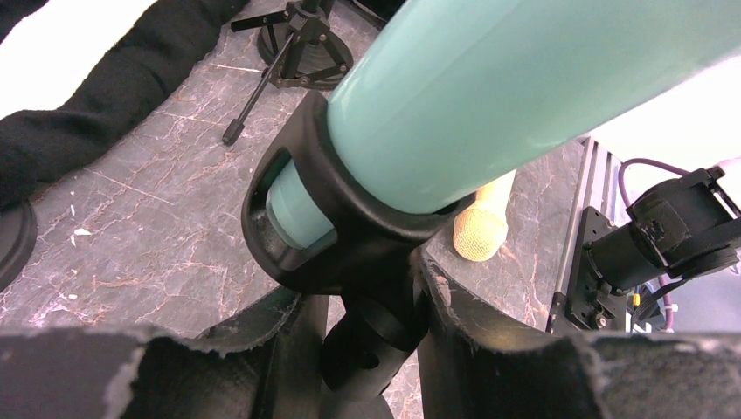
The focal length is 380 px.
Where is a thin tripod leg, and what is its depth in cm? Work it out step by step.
Pixel: (235, 127)
Endpoints: (225, 144), (294, 32)
Size in pixels = √((294 - 225)² + (144 - 32)²) = 132 px
Actual size ≈ 10.9 cm
Distance = focal length × actual size / size in pixels = 380 × 10.9 / 132 = 31.4 cm
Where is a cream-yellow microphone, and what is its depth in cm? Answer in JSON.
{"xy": [480, 224], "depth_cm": 33.9}
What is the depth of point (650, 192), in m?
0.360
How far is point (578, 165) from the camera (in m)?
0.580
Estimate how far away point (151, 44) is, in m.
0.299
